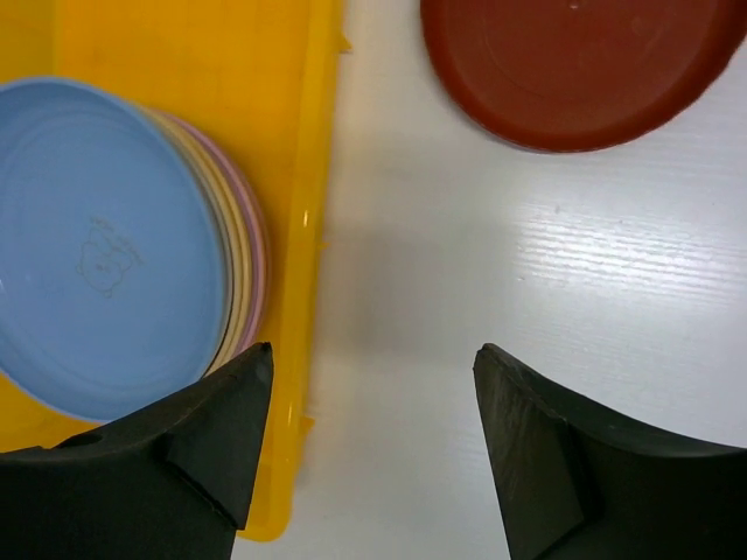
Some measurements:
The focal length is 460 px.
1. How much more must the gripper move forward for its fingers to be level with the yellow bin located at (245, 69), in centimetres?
22.8 cm
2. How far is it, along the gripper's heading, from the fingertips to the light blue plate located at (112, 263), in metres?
0.115 m
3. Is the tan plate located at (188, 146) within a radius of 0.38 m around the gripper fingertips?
yes
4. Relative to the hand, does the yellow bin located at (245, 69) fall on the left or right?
left
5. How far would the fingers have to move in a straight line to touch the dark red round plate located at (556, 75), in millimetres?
208 mm
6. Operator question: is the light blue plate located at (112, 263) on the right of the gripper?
no
